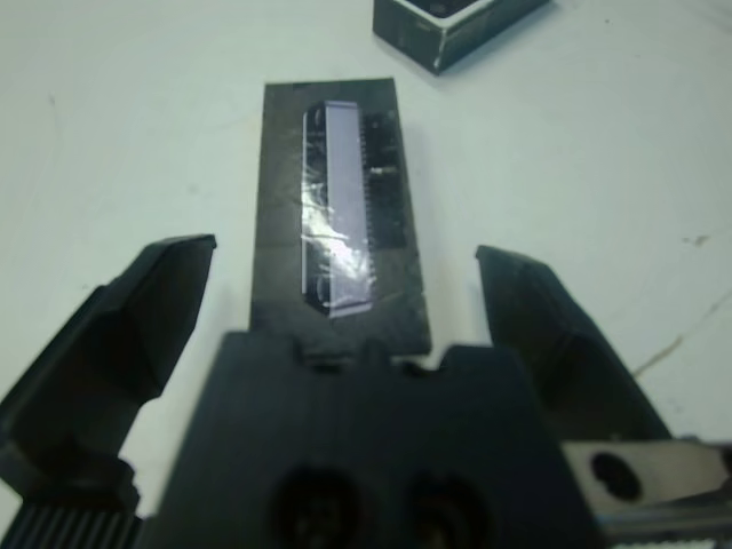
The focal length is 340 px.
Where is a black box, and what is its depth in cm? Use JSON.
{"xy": [336, 286], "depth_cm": 9.9}
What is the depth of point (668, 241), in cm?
13.4
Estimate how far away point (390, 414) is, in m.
0.047
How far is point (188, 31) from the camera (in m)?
0.190
